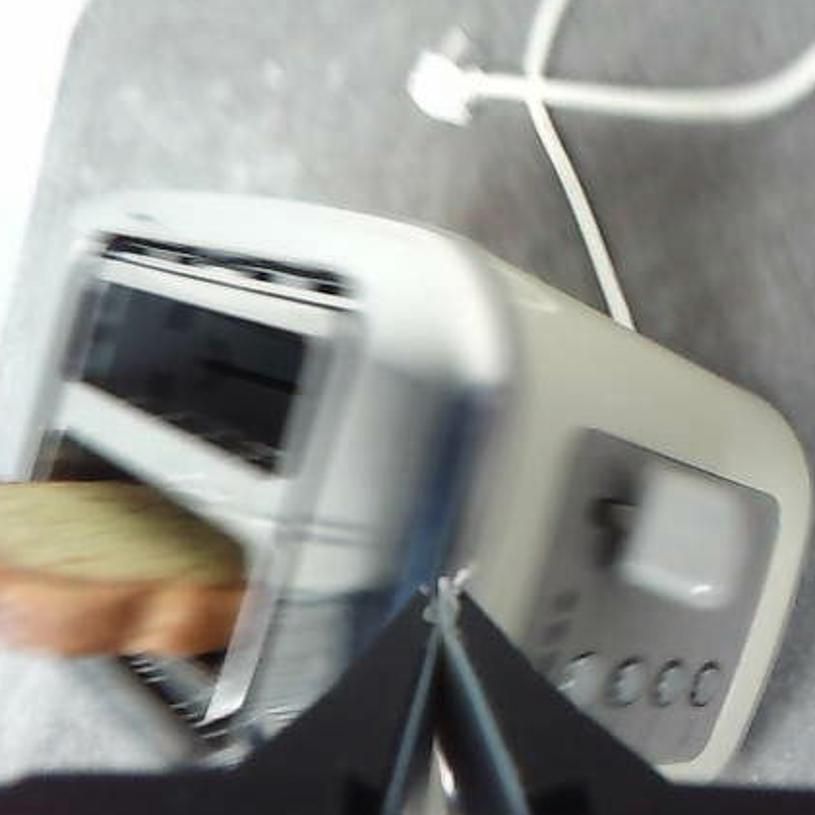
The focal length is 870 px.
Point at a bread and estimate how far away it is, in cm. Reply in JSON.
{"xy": [90, 566], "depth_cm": 22.3}
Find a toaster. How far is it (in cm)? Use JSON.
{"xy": [388, 411], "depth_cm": 19.0}
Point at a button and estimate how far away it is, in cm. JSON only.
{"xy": [705, 684], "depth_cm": 25.6}
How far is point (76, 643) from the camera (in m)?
0.211
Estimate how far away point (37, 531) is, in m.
0.241
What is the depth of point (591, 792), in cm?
6.2
